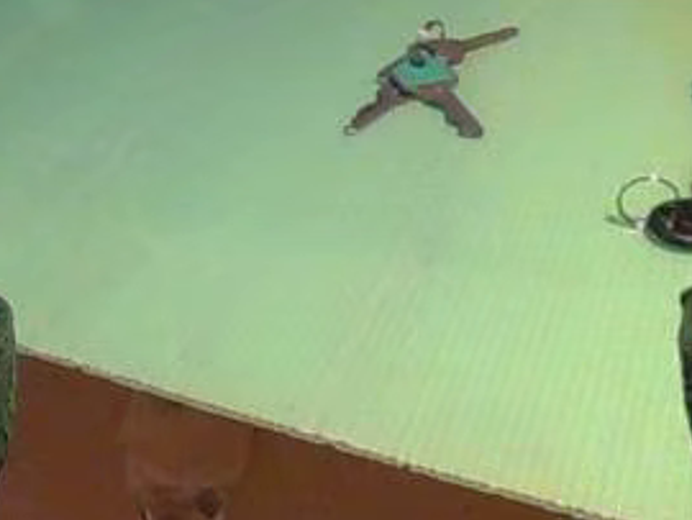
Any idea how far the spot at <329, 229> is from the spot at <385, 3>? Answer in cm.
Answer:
Roughly 14.7 centimeters
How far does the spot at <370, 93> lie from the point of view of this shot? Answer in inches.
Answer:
Roughly 14.3 inches
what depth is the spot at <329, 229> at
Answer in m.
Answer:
Roughly 0.307 meters
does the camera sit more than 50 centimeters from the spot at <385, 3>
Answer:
No
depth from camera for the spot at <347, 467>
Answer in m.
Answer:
Roughly 0.254 meters
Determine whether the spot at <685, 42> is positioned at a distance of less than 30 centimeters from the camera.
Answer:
No
